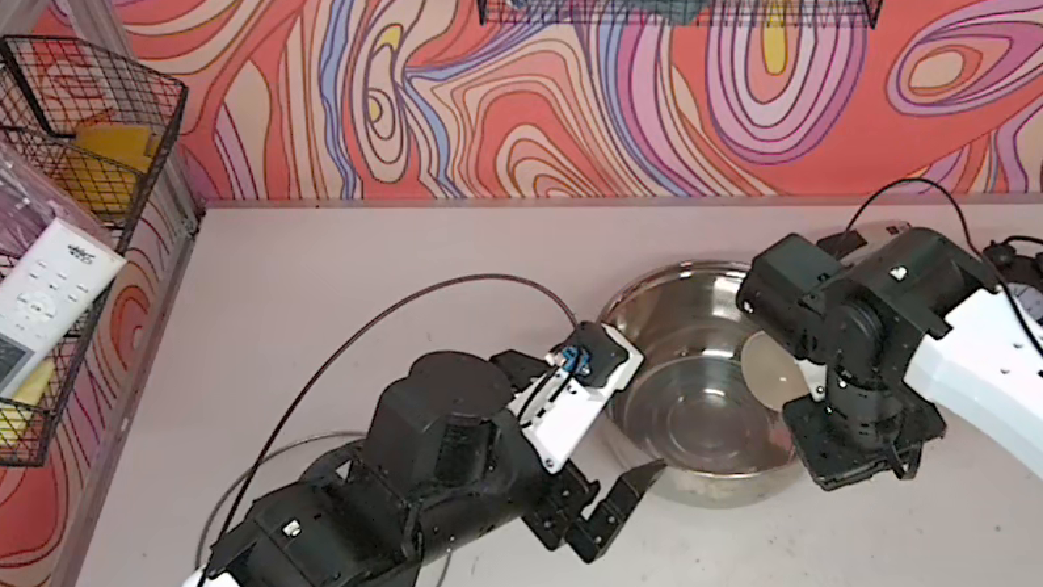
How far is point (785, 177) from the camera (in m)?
1.245
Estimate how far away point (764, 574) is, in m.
0.917
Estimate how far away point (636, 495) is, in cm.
60.0
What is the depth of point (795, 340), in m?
0.633
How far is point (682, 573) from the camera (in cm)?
92.0
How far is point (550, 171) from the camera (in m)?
1.235
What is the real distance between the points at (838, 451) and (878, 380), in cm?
13.4
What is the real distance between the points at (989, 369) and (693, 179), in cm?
77.0
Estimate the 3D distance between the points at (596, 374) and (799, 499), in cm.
46.5
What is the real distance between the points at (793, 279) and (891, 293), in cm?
9.5
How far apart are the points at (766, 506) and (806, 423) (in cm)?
27.2
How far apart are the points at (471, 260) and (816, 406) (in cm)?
65.2
